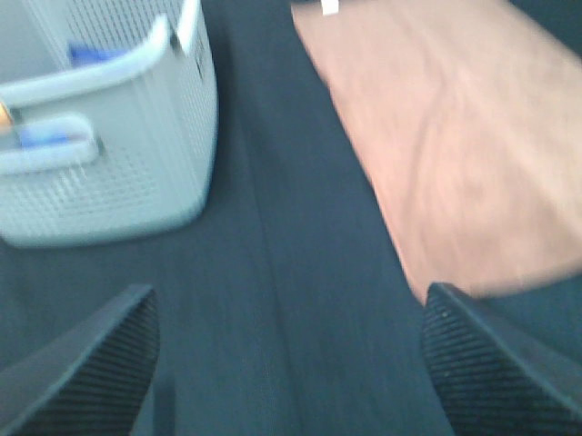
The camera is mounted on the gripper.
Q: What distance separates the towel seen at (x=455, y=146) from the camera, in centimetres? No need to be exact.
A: 51
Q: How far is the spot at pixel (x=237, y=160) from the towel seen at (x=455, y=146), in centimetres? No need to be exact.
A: 25
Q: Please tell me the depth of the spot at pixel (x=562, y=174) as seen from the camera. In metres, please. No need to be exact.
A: 0.47
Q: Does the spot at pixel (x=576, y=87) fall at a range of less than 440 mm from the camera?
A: No
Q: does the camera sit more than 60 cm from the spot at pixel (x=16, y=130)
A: No
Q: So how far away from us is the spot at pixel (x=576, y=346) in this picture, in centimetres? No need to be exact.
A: 36
